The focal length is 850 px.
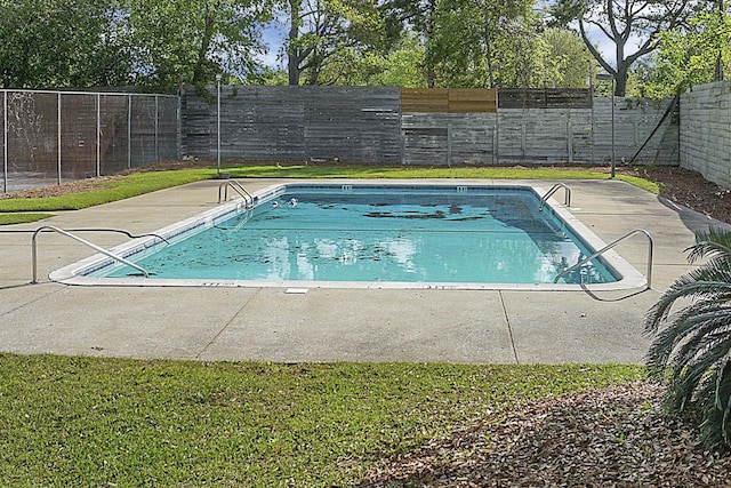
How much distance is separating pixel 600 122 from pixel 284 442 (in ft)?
65.2

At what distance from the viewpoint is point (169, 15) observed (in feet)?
75.3

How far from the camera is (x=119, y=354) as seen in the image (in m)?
5.08

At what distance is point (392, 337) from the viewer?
17.9ft

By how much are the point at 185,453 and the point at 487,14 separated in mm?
22030

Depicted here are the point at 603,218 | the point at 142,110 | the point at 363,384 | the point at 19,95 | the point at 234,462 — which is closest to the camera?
the point at 234,462

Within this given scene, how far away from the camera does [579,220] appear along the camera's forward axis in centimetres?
1158

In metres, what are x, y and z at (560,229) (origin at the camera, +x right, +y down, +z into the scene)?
(2.72, -0.21, 11.85)

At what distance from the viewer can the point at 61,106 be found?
1644 centimetres

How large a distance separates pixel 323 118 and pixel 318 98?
54 centimetres

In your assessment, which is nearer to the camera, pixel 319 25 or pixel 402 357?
pixel 402 357

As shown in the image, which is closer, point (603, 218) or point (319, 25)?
point (603, 218)

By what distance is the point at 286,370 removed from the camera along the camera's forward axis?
4.72 metres

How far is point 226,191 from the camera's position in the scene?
1440 cm

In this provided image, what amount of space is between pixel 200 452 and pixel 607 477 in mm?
1656

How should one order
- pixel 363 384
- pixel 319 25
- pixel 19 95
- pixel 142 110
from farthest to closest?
pixel 319 25 → pixel 142 110 → pixel 19 95 → pixel 363 384

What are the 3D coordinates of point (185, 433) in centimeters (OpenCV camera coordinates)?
(-80, 84, 376)

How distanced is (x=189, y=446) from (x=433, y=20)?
25.5 meters

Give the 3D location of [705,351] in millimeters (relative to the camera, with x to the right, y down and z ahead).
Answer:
(1394, 440, 3477)

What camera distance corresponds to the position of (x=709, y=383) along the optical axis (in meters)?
3.10

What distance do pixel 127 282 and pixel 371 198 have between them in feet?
31.7

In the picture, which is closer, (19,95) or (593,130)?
(19,95)

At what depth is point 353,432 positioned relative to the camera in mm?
3791
